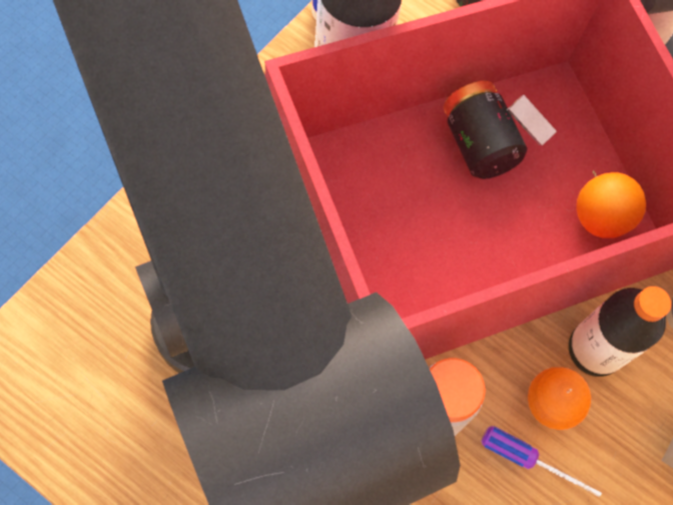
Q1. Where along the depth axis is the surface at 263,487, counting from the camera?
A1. 13.4 inches

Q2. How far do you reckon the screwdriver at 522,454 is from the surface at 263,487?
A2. 24.3 inches

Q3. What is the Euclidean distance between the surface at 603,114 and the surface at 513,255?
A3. 8.4 inches

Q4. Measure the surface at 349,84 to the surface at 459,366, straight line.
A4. 13.2 inches

